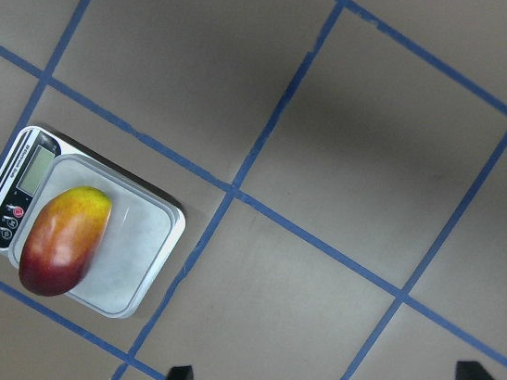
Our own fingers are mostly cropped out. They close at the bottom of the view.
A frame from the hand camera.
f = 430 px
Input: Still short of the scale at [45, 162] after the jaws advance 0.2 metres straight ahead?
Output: Yes
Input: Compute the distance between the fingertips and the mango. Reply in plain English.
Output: The separation between the fingertips and the mango measures 0.330 metres.
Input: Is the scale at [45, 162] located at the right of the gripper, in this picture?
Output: No
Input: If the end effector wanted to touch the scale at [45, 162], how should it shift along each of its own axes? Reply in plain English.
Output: The hand-frame displacement from the fingertips to the scale at [45, 162] is 0.279 metres to the left, 0.084 metres up and 0.317 metres forward.
